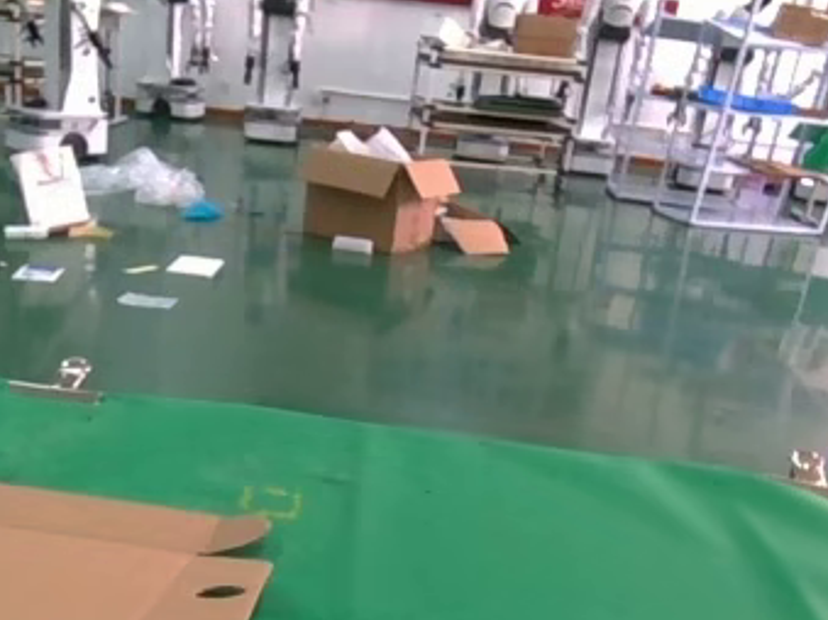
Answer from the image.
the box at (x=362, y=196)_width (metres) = 0.347
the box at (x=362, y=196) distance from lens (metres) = 4.145
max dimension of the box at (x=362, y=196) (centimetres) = 58.2
